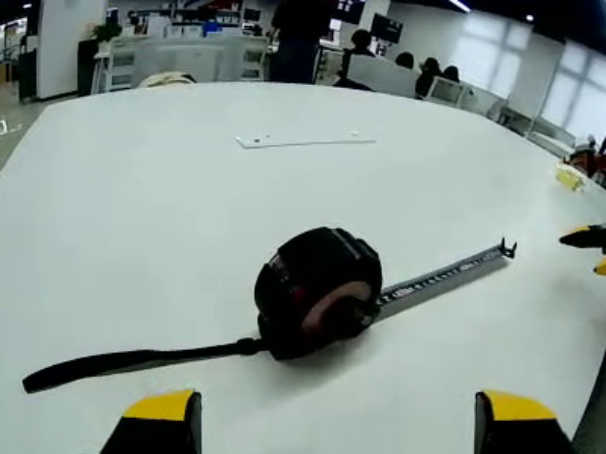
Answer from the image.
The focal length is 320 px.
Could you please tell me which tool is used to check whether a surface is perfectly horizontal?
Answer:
A spirit level
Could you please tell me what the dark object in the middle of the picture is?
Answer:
A tape measure
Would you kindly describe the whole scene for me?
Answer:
A black tape measure with a wrist strap rests on a large white table, with its tape partly extended to the right. Yellow and black gripper tips are visible along the bottom edge. In the background is an office with people, desks and bright windows.
Give me the direct distance from the case seen at <318, 292> to the blade seen at <446, 273>.
Answer:
18.9 centimetres
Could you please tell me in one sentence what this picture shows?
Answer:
A black tape measure with its tape partly pulled out lies on a white table in an office.
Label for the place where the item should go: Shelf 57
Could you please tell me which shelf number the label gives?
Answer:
The label gives shelf number 57.
Is it the case that the surface at <181, 224> lies farther from the camera than the case seen at <318, 292>? Yes or no?
Answer:
yes
